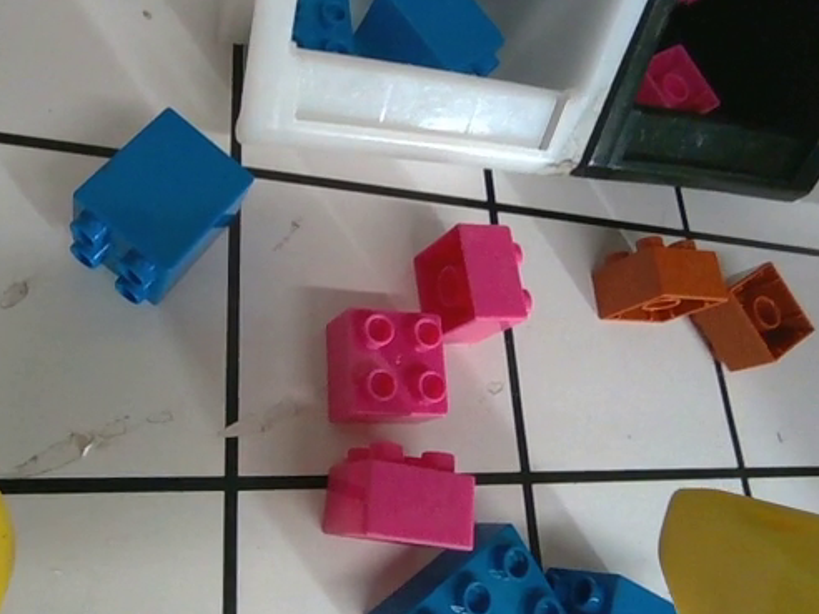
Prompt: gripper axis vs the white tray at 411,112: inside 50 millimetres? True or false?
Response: True.

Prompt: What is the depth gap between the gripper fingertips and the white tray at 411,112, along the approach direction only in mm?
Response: About 139 millimetres.

